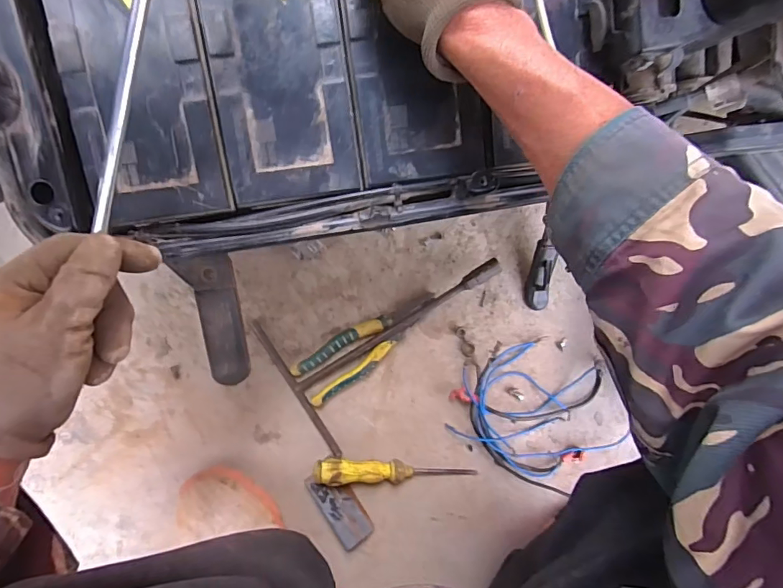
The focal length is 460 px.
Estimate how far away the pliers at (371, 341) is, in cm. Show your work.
Edge pixels: (295, 384), (446, 295)
True size parallel to the image plane: about 21.8 cm
Size in pixels = sqrt((446 - 295)^2 + (384 - 295)^2) = 175 px
Distance = focal length * true size / size in pixels = 460 * 21.8 / 175 = 57.3 cm
